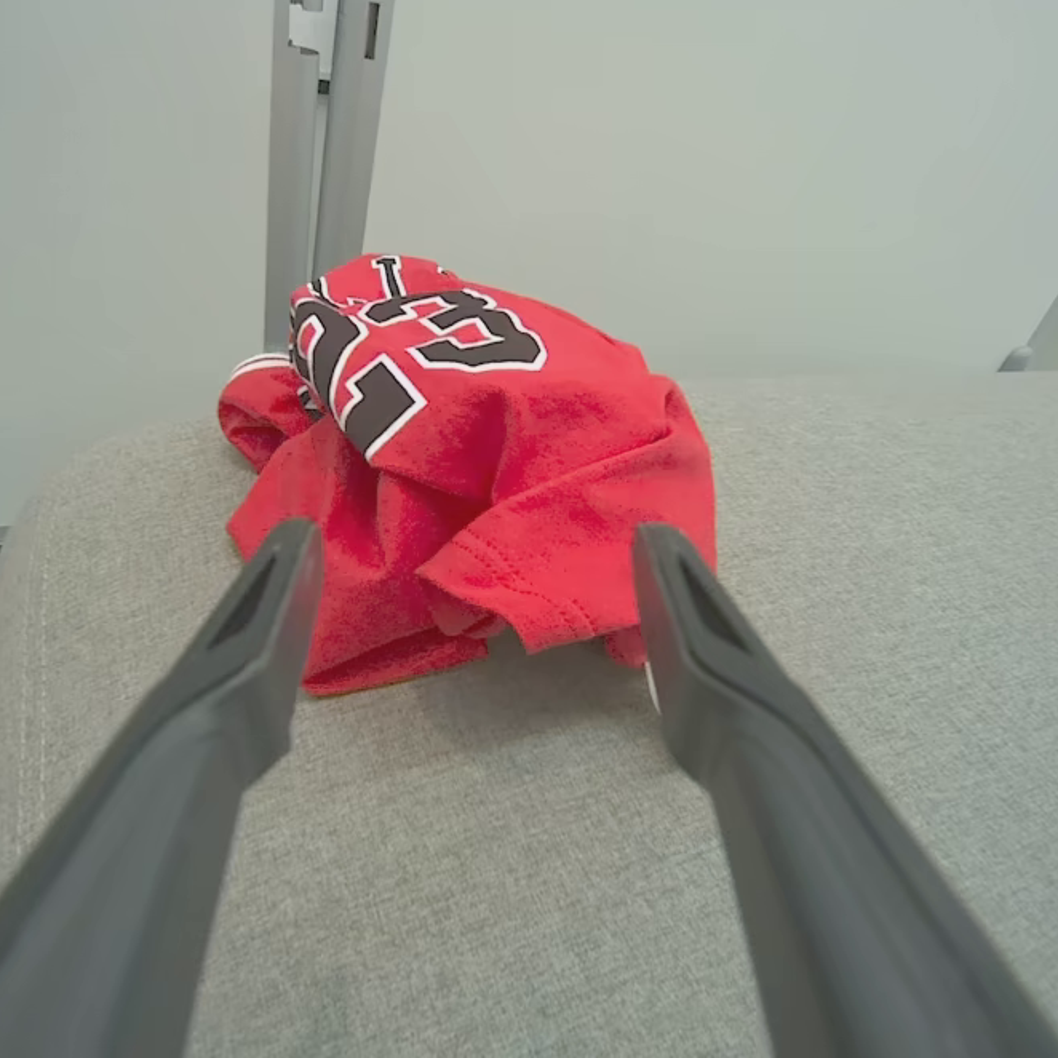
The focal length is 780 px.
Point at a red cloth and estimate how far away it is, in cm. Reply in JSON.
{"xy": [509, 445], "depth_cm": 21.7}
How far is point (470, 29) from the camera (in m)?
0.555
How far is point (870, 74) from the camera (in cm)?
69.0
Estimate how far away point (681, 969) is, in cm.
19.2
